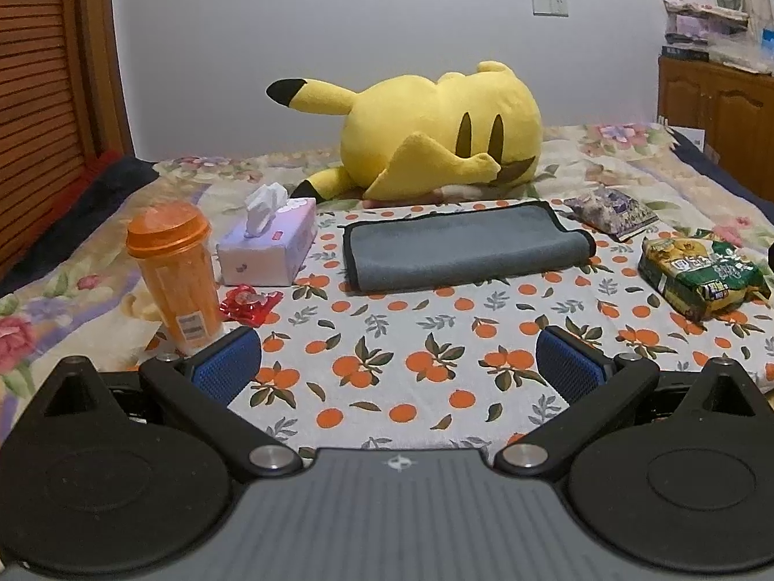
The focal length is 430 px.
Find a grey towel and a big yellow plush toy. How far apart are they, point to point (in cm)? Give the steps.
Grey towel: pixel (520, 238), depth ~ 54.6 cm
Big yellow plush toy: pixel (412, 137), depth ~ 67.2 cm
Gap across the image ~ 21.1 cm
Depth gap = 67.2 - 54.6 = 12.6 cm
Straight-line distance = sqrt(gap across the image**2 + depth gap**2) = sqrt(21.1**2 + 12.6**2) = 24.6 cm
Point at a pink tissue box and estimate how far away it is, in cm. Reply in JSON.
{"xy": [268, 259], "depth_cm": 48.5}
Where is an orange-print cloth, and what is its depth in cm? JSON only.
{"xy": [437, 366], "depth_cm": 36.3}
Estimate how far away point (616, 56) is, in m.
1.726
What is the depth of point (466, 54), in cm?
172.2
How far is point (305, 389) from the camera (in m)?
0.339
